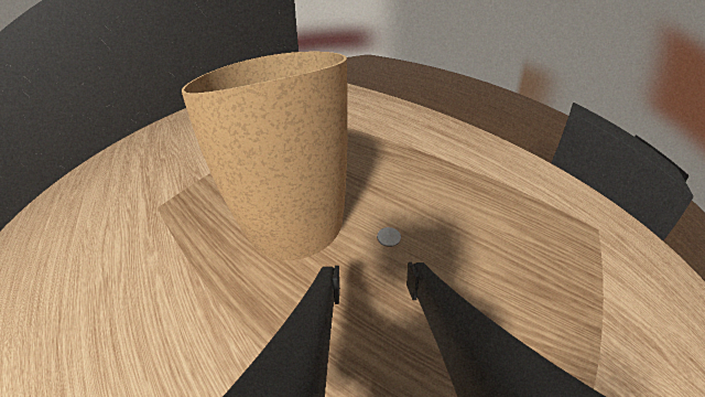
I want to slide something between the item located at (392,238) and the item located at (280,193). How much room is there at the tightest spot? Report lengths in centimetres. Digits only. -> 2.9
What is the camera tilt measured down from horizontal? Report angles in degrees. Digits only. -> 41
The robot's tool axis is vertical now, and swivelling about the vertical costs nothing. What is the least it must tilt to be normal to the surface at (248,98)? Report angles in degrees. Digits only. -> 90
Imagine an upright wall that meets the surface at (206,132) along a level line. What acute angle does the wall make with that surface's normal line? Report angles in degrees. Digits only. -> 88
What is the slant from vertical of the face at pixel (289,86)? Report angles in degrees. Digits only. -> 0
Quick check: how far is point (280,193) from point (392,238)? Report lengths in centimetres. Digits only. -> 9.6
